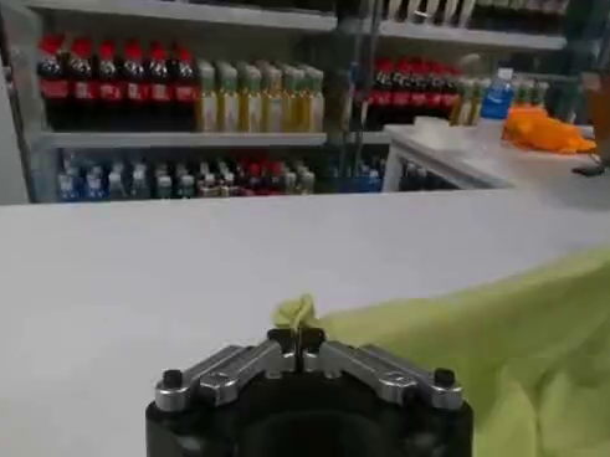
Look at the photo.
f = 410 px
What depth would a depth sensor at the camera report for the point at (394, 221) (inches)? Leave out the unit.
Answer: 24.5
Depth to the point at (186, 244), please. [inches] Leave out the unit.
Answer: 19.3
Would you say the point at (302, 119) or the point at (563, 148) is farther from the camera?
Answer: point at (302, 119)
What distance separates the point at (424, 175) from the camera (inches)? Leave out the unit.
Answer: 64.7
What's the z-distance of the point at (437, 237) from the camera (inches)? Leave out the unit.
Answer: 23.1
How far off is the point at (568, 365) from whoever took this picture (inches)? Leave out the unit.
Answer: 13.6
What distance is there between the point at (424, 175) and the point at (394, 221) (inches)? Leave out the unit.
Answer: 43.0
